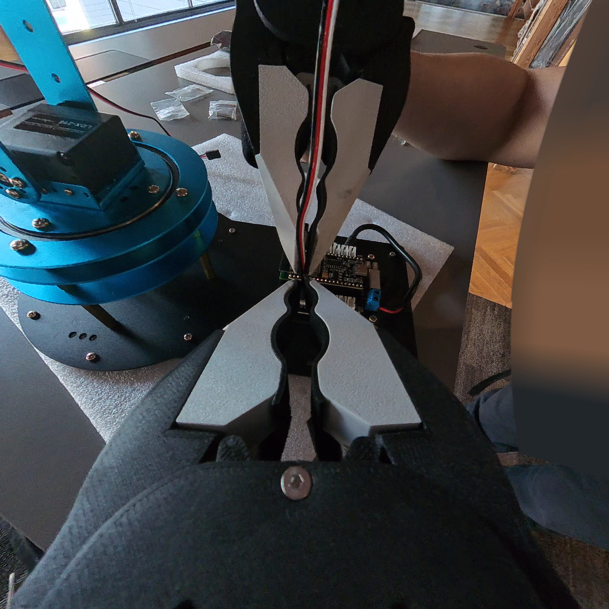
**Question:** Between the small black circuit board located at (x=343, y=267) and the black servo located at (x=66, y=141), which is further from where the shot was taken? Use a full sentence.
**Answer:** Of the black servo located at (x=66, y=141) and the small black circuit board located at (x=343, y=267), the one farther from the camera is the small black circuit board.

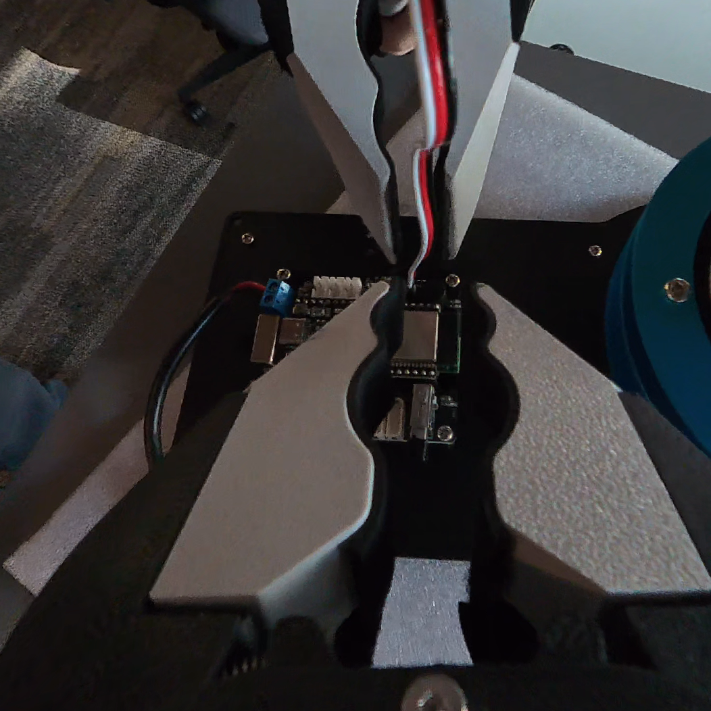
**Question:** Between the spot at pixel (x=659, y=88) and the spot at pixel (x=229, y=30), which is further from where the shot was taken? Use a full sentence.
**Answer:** Of the spot at pixel (x=229, y=30) and the spot at pixel (x=659, y=88), the one farther from the camera is the spot at pixel (x=229, y=30).

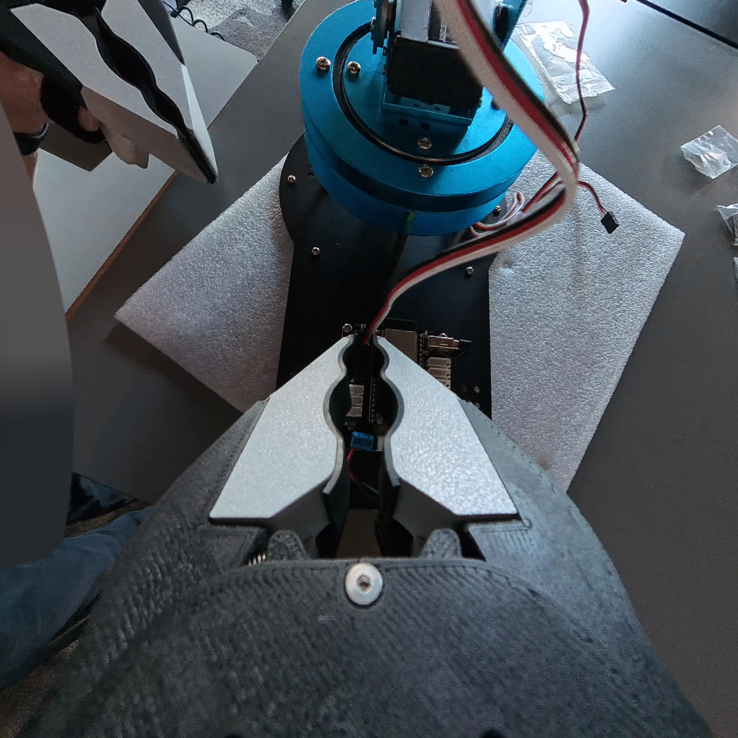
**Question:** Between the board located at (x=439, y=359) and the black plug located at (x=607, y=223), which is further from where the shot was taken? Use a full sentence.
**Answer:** Of the black plug located at (x=607, y=223) and the board located at (x=439, y=359), the one farther from the camera is the black plug.

